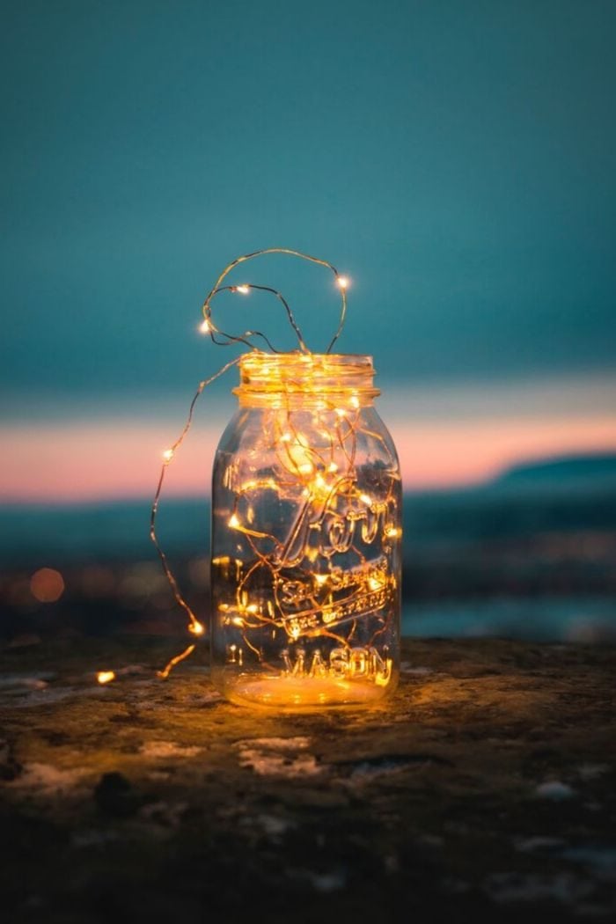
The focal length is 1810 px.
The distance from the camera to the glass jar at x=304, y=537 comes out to 875 mm.
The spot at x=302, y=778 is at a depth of 730 mm.
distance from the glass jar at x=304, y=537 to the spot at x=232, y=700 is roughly 86 mm
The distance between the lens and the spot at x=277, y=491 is 881 mm.
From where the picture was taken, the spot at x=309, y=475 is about 876 mm away.
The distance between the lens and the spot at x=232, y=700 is 864 mm.
